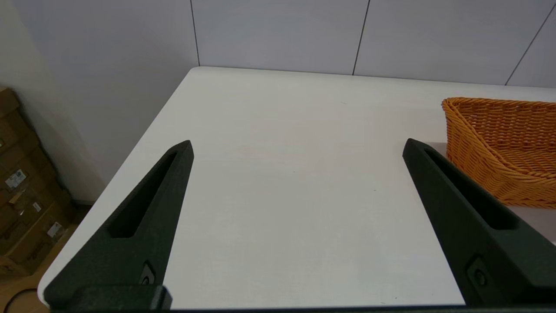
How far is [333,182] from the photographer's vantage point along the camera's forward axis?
41.6 centimetres

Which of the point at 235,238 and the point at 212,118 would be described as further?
the point at 212,118

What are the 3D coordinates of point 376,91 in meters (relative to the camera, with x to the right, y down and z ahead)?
(0.222, -0.162, 0.658)

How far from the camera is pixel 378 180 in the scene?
1.410ft

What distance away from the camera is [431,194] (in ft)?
0.332

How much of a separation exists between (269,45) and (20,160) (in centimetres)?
78.2

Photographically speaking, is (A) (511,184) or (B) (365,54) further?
(B) (365,54)

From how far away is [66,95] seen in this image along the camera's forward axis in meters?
0.718

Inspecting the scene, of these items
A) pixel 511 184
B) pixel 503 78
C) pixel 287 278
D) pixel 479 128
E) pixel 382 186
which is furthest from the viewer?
pixel 503 78

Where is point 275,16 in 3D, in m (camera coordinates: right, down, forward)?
(-0.015, -0.314, 0.609)

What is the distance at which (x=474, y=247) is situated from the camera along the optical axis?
79 mm

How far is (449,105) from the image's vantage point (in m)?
0.434

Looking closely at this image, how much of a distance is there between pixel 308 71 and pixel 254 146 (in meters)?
0.328

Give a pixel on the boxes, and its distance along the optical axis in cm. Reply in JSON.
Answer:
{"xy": [21, 191], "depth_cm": 81.9}

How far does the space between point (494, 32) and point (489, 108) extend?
310 mm

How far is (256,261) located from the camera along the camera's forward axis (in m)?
0.311

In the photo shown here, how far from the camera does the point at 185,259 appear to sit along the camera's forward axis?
1.001ft

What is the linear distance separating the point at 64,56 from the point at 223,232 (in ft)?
2.077
